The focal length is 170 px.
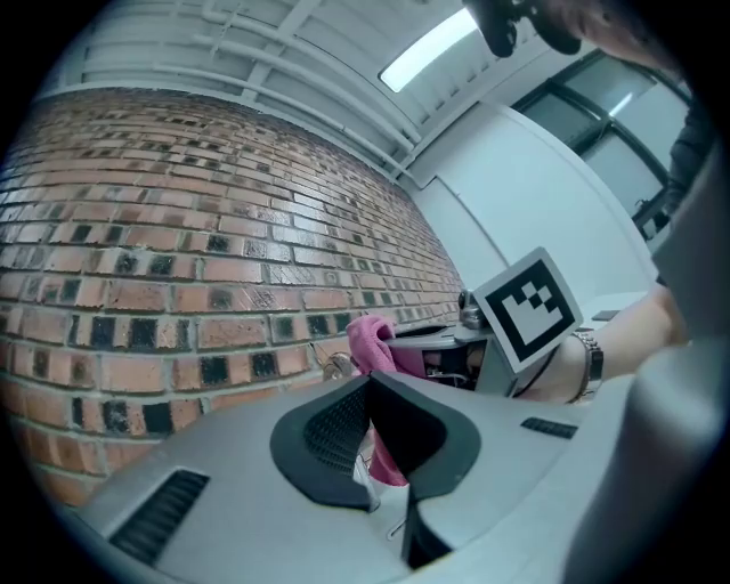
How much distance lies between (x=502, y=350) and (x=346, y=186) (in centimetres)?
92.3

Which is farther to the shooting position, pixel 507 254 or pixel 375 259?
pixel 507 254

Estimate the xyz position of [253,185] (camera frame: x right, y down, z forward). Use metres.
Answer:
(-0.332, -0.306, 0.405)

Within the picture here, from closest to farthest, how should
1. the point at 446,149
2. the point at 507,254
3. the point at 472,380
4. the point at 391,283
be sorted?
the point at 472,380 → the point at 391,283 → the point at 507,254 → the point at 446,149

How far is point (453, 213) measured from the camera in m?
1.432

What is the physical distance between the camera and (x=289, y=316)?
0.319m

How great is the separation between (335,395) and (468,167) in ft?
6.519

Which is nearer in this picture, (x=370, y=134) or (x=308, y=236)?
(x=308, y=236)

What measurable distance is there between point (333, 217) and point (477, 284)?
1.257 m

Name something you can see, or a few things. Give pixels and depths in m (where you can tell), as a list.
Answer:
- cloth (371, 341): 0.160 m
- faucet (334, 364)

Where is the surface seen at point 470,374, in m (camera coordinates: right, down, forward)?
(0.082, 0.068, 0.115)

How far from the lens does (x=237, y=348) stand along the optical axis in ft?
0.762

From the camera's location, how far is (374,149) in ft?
4.238

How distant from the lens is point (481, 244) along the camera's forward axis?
1.245m

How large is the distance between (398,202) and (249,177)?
3.704ft

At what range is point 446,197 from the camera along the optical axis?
1479mm

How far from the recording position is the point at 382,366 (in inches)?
5.85

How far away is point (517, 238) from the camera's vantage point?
1033 millimetres
